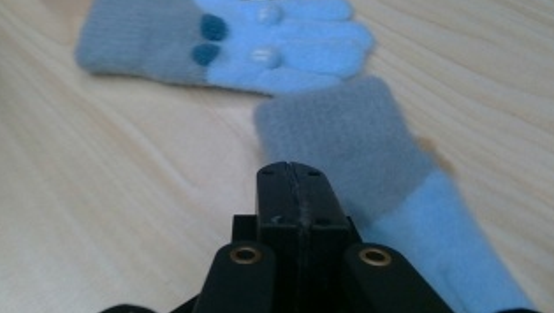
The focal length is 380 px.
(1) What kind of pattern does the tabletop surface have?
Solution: Streaky wood grain
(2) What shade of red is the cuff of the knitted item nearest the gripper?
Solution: The cuff isn't red; it is grey.
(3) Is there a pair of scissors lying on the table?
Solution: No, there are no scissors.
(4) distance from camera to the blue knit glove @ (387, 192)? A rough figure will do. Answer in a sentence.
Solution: Judging by eye, the blue knit glove @ (387, 192) is 13 centimeters from the camera.
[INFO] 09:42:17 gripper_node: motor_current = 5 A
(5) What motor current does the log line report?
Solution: The log line reports a motor current of 5 A.
